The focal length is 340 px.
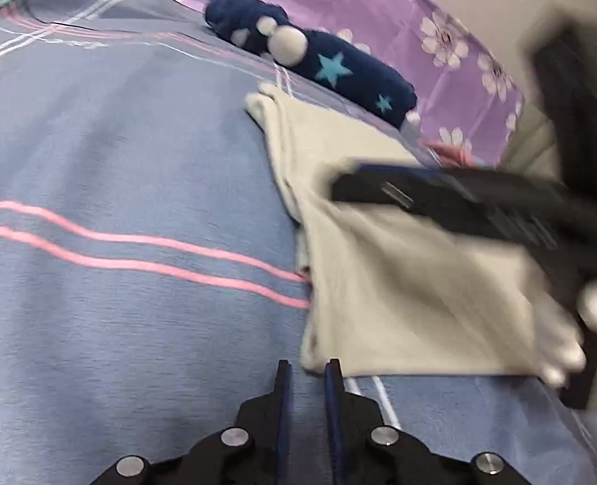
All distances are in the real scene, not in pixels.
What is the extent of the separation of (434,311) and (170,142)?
180mm

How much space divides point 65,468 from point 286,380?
7.7cm

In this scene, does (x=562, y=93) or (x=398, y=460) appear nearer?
(x=398, y=460)

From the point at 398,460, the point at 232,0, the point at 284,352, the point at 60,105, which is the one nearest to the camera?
the point at 398,460

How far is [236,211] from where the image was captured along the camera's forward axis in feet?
0.567

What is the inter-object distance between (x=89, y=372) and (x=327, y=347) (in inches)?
3.66

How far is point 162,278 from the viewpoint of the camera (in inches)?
4.91

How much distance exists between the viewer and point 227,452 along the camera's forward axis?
6.7cm

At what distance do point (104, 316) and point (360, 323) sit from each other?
4.32 inches

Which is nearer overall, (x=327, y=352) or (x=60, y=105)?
(x=327, y=352)

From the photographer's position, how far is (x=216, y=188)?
0.177 m

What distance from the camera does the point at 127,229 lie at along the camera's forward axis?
0.131 m

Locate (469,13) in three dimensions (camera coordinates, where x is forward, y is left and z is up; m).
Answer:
(1.073, -0.694, 0.996)

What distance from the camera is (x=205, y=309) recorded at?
125 mm

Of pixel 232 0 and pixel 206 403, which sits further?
pixel 232 0

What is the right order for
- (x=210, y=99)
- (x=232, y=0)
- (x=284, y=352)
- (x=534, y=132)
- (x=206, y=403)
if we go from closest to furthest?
1. (x=206, y=403)
2. (x=284, y=352)
3. (x=210, y=99)
4. (x=232, y=0)
5. (x=534, y=132)

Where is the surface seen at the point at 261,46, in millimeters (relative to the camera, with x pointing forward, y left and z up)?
(467, 59, 304)

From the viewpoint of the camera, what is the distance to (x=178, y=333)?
4.45 inches

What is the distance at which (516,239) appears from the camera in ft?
0.326

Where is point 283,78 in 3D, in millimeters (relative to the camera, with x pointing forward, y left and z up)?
(388, 20, 202)

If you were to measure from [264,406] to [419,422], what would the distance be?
0.087m

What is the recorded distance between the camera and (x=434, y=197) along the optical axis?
0.119 m

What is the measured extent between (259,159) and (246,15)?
376mm
